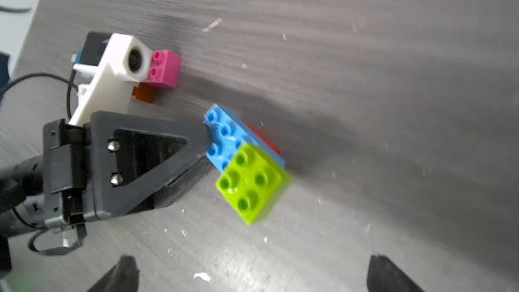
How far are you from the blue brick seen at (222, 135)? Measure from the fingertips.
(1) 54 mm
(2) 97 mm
(2) 97 mm
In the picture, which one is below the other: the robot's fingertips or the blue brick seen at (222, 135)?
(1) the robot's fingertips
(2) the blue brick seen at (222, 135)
(1) the robot's fingertips
